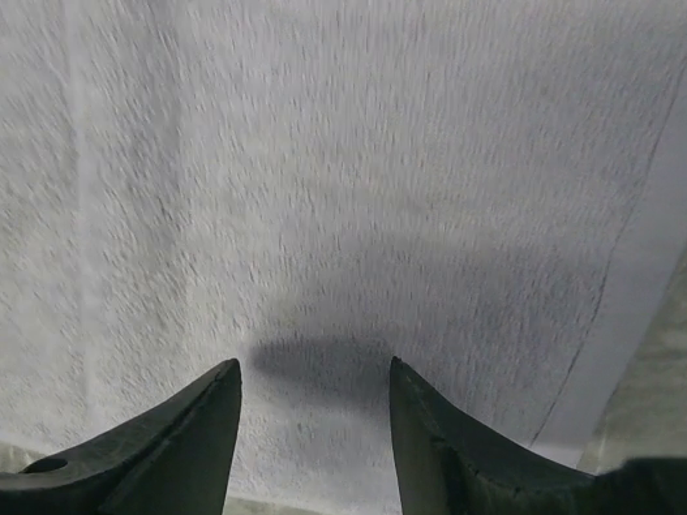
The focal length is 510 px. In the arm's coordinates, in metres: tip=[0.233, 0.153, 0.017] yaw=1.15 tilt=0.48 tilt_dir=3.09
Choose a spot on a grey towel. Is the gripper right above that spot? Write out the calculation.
Grey towel: at (157, 189)
Going straight down, the gripper lands at: (318, 359)
Offset right in the picture ≈ -0.044 m
Offset up in the picture ≈ 0.050 m
Picture right, in the arm's axes = (cos(yaw), sin(yaw)) = (cos(1.15), sin(1.15)) = (0.408, 0.913)
Picture up, in the arm's axes = (-sin(yaw), cos(yaw)) = (-0.913, 0.408)
Move = offset right × picture right + offset up × picture up = -0.044 × (0.408, 0.913) + 0.050 × (-0.913, 0.408) = (-0.064, -0.020) m
Goal = tip + move = (0.233, 0.153) + (-0.064, -0.020) = (0.169, 0.133) m
Length of the move = √((-0.064)² + (-0.020)²) = 0.067 m
Lined up (within 0.02 m)? 0.067 ≥ 0.02, so no
